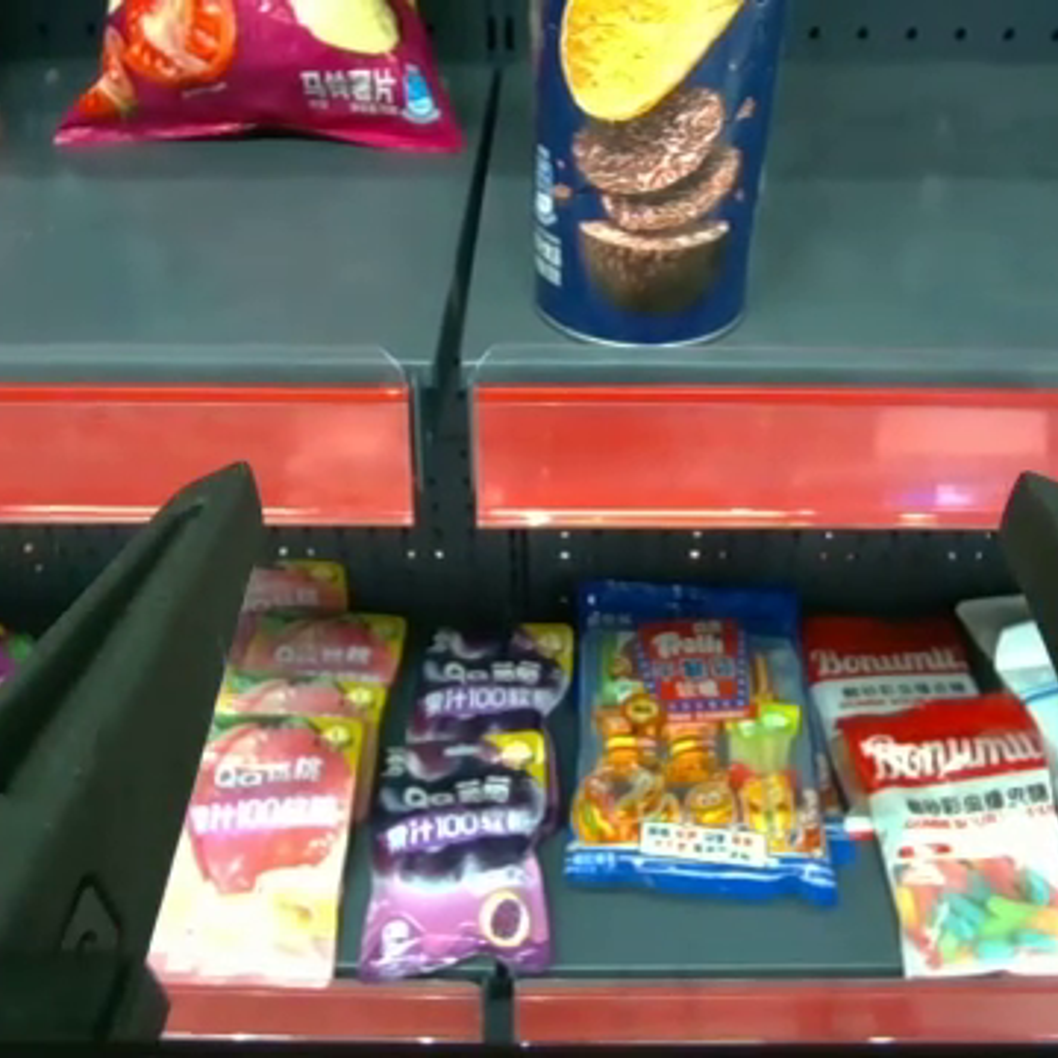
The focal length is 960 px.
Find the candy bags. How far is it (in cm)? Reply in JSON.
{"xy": [700, 733], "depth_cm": 62.7}
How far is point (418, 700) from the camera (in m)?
0.666
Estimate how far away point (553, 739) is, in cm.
64.5
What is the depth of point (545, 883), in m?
0.578
